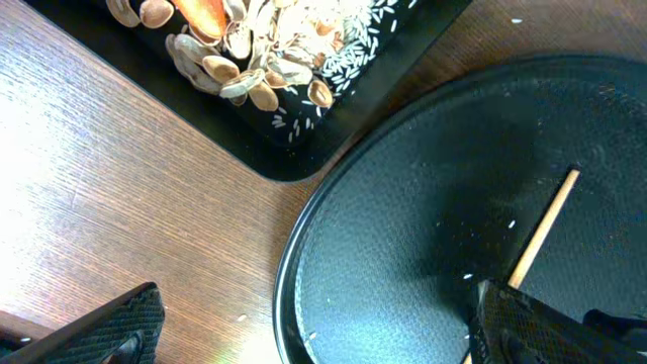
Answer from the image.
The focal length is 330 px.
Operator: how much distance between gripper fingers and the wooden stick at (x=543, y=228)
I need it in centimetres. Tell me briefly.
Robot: 22.7 cm in a straight line.
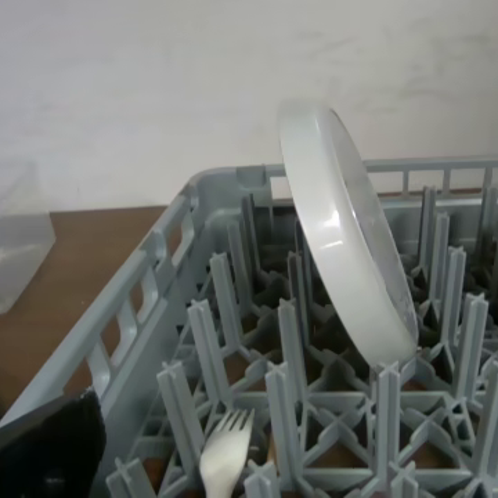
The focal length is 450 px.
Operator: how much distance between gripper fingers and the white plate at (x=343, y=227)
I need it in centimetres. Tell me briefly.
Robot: 12.7 cm in a straight line.
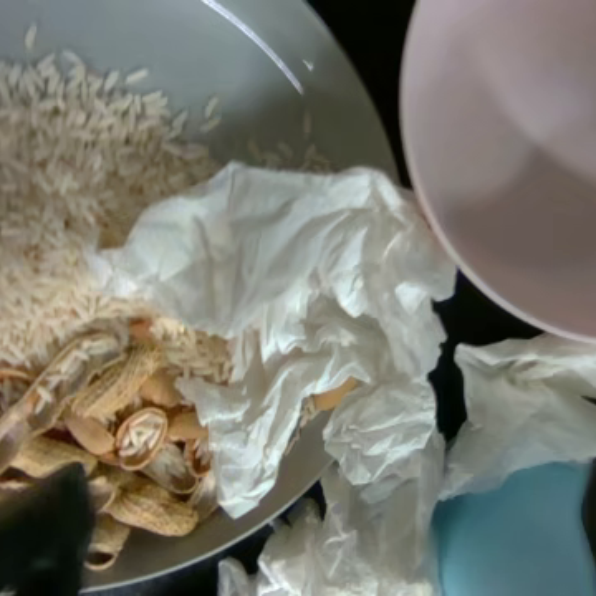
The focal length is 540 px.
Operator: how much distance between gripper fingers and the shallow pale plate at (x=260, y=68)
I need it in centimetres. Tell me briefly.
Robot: 10.8 cm in a straight line.
